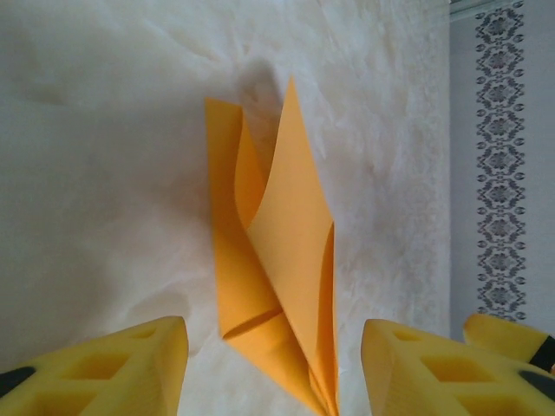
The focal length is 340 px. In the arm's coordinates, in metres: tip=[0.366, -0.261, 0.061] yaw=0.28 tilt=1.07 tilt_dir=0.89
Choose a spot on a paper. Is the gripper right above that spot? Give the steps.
Paper: at (278, 337)
Spot straight below the gripper: (170, 313)
Offset right in the picture ≈ 0.061 m
Offset up in the picture ≈ -0.022 m
Picture right, in the arm's axes = (cos(yaw), sin(yaw)) = (cos(0.28), sin(0.28)) = (0.961, 0.276)
Picture up, in the arm's axes = (-sin(yaw), cos(yaw)) = (-0.276, 0.961)
Move = offset right × picture right + offset up × picture up = 0.061 × (0.961, 0.276) + (-0.022) × (-0.276, 0.961) = (0.065, -0.004) m
New position = tip + move = (0.366, -0.261) + (0.065, -0.004) = (0.431, -0.265) m
Length of the move = √(0.065² + (-0.004)²) = 0.065 m
Lined up (within 0.02 m)? 0.065 ≥ 0.02, so no
